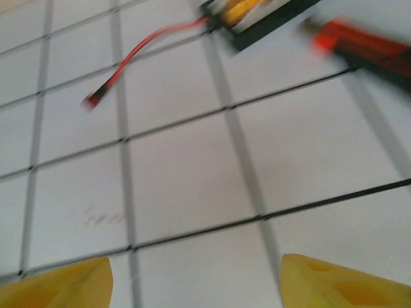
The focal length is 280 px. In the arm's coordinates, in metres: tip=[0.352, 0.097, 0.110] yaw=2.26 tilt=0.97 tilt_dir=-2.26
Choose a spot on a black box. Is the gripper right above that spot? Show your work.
Black box: pixel (258, 14)
Spot straight below the gripper: (236, 290)
Offset right in the picture ≈ 0.047 m
Offset up in the picture ≈ 0.231 m
Picture right, in the arm's axes = (cos(yaw), sin(yaw)) = (cos(2.26), sin(2.26)) = (-0.636, 0.772)
Picture up, in the arm's axes = (-sin(yaw), cos(yaw)) = (-0.772, -0.636)
Move = offset right × picture right + offset up × picture up = 0.047 × (-0.636, 0.772) + 0.231 × (-0.772, -0.636) = (-0.208, -0.111) m
Target = tip + move = (0.352, 0.097) + (-0.208, -0.111) = (0.144, -0.014) m
Distance to move = √((-0.208)² + (-0.111)²) = 0.236 m
Lined up (within 0.02 m)? 0.236 ≥ 0.02, so no
